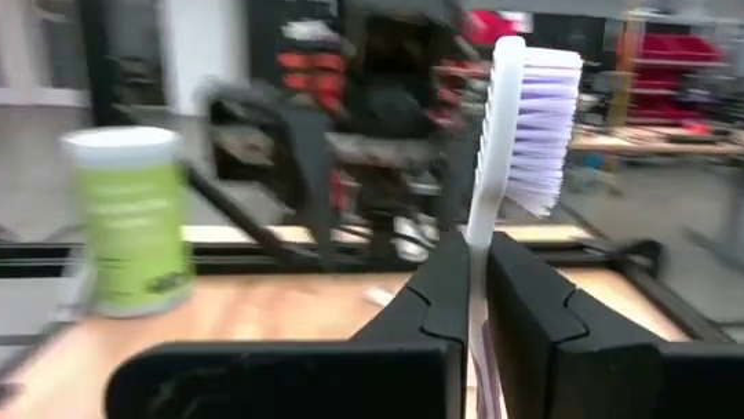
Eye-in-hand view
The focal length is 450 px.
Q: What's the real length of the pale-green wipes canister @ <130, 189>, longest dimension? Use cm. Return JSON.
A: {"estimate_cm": 22}
